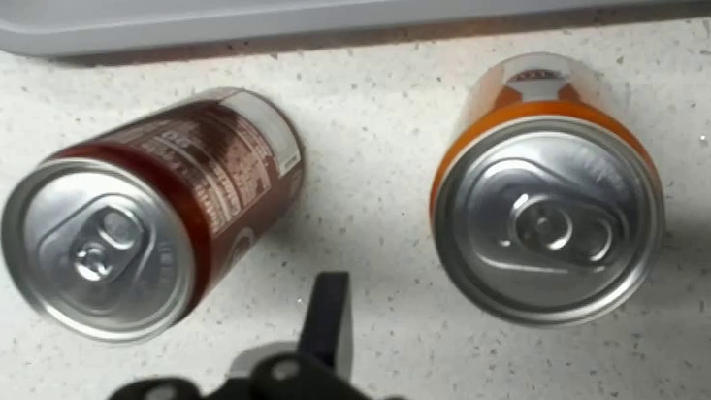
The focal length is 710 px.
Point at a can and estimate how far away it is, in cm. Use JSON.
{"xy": [137, 213], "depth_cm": 18.3}
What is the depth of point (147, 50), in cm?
27.4
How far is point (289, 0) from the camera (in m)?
0.246
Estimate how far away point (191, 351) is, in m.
0.319
